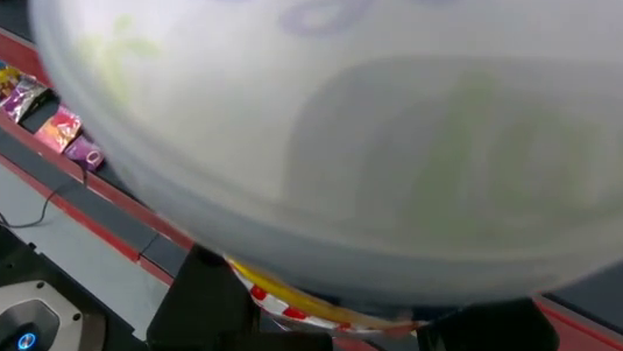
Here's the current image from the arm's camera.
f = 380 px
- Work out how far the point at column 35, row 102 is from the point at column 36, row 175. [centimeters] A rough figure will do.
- 58cm
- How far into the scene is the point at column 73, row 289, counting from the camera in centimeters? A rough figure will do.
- 41cm
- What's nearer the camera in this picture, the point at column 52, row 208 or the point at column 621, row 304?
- the point at column 621, row 304
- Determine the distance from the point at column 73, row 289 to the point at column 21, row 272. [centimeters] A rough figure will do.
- 7cm
